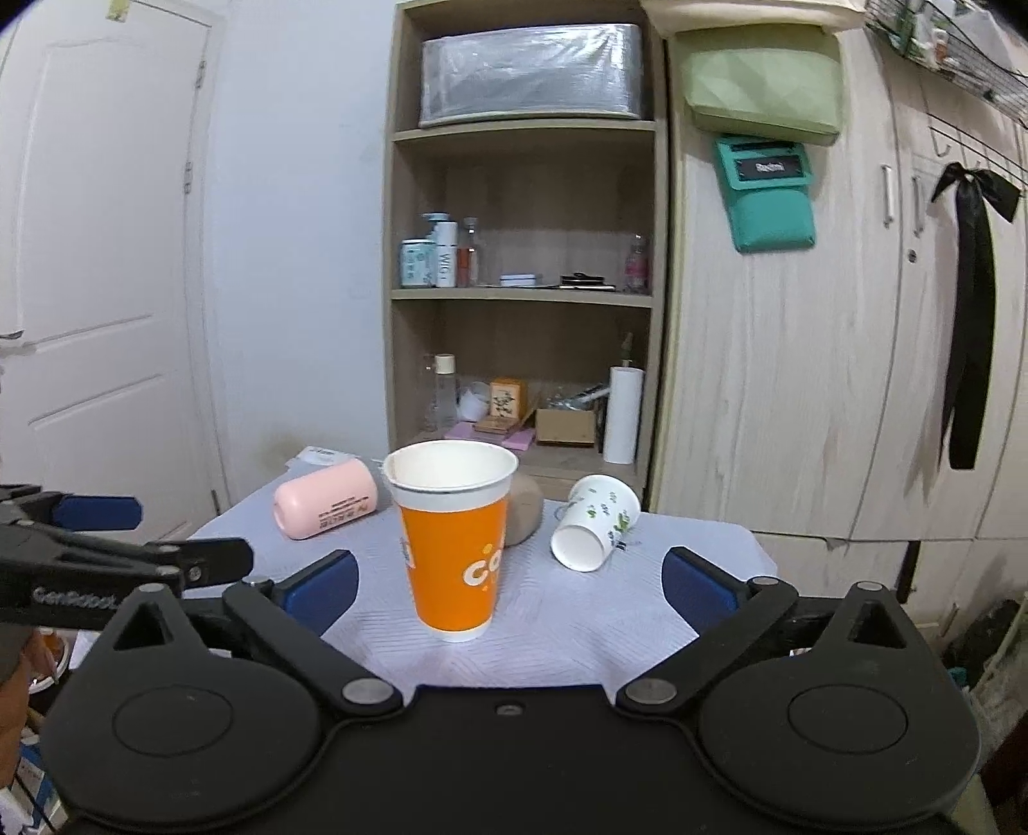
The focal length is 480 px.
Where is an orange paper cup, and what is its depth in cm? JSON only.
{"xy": [437, 503], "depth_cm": 28.4}
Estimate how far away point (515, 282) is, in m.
0.868
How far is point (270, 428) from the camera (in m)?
1.415
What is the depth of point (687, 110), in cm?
51.7
